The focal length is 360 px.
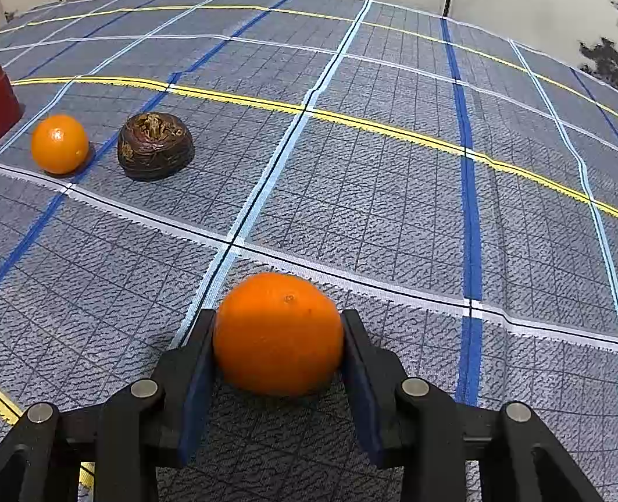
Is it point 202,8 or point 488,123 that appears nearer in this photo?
point 488,123

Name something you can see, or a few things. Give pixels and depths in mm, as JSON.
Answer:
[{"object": "checked blue-grey tablecloth", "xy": [396, 194], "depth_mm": 173}, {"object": "wrinkled brown fruit", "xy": [154, 145], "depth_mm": 156}, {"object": "smaller orange", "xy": [59, 143], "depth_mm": 150}]

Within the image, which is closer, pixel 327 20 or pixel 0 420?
pixel 0 420

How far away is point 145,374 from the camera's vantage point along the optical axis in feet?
0.37

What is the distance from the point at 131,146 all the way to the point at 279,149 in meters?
0.08

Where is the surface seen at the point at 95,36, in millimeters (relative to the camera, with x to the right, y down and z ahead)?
(-249, -252, 309)

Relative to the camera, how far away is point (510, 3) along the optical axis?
1.739 ft

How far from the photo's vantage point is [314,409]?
11.2 cm

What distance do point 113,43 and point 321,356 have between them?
37.8 centimetres

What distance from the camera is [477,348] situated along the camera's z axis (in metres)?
0.13

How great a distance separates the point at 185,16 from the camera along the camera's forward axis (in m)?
0.33

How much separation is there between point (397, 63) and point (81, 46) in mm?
340

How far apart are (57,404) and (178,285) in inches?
2.75

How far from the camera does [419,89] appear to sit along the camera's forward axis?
24.4 cm

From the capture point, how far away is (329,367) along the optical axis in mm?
99

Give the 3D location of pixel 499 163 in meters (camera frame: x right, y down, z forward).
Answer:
(0.121, -0.053, 0.197)

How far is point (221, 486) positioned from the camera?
94 millimetres

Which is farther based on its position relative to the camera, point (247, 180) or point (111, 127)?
point (111, 127)
